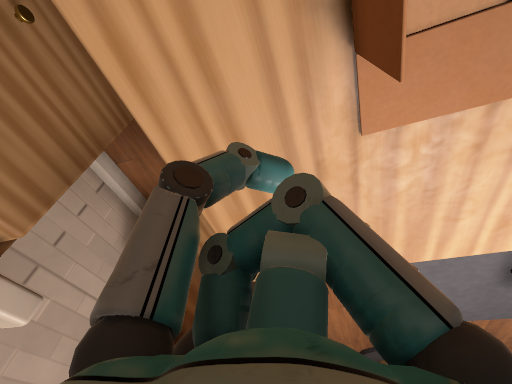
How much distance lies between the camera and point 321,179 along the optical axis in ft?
1.230

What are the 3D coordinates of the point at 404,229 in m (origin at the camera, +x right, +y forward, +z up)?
(0.265, 0.440, -0.067)

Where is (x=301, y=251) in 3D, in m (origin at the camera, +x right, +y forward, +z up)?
(0.011, 0.062, -0.015)

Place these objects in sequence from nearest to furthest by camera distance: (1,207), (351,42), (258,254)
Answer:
(258,254)
(351,42)
(1,207)

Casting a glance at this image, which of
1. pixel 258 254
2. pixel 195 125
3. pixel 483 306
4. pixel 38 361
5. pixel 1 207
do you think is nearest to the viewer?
pixel 258 254

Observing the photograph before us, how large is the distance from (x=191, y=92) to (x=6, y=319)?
1.450 feet

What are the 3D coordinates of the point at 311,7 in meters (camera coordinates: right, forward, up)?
(0.053, 0.236, 0.176)

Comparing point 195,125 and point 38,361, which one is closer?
point 195,125

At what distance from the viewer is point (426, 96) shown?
279 millimetres

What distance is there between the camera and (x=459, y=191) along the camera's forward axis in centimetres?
37.6

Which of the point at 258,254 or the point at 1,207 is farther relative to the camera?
the point at 1,207

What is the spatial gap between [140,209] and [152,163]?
302 mm

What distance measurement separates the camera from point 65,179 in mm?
512

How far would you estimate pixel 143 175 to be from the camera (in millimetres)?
1338

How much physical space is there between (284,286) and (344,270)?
15 millimetres

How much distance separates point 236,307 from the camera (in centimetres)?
7.5

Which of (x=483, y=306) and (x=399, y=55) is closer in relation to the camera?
(x=399, y=55)

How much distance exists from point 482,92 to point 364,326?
1.132 feet

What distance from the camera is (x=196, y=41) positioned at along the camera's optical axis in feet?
0.854

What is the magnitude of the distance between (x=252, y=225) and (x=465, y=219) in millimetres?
488

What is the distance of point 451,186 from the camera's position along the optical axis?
1.214 ft

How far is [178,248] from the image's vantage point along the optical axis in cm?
6.4

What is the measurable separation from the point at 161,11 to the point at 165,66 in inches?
2.01
